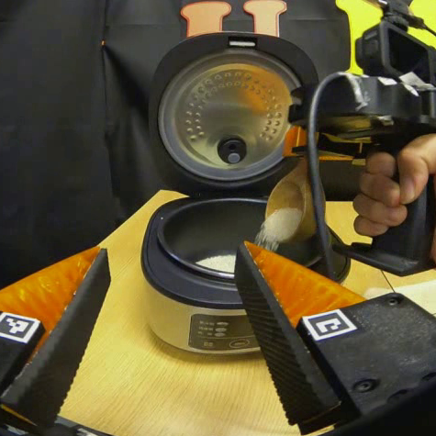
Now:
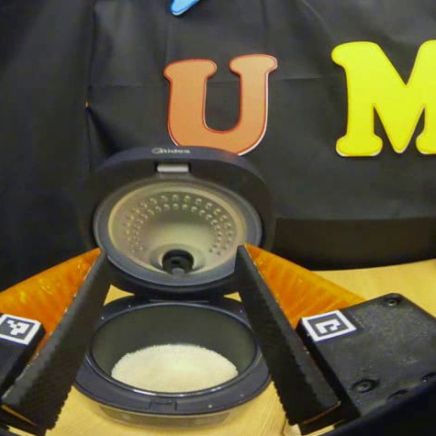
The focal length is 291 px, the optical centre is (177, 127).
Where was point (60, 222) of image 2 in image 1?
[76, 159]
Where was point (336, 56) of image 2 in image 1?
[339, 3]
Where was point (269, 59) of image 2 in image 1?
[280, 2]
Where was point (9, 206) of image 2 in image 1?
[24, 144]
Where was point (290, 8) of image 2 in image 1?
out of view
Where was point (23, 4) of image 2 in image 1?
out of view
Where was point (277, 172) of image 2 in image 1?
hidden
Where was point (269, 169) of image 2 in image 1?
hidden
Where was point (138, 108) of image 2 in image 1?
[155, 46]
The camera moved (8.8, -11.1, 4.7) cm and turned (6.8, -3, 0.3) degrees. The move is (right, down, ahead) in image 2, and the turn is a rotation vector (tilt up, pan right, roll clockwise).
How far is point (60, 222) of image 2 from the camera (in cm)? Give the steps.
In image 1: (76, 159)
Lens distortion: too large to triangulate
Depth ≈ 79.1 cm
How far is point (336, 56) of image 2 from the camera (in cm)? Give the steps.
In image 1: (339, 3)
Lens distortion: too large to triangulate
Depth ≈ 58.0 cm
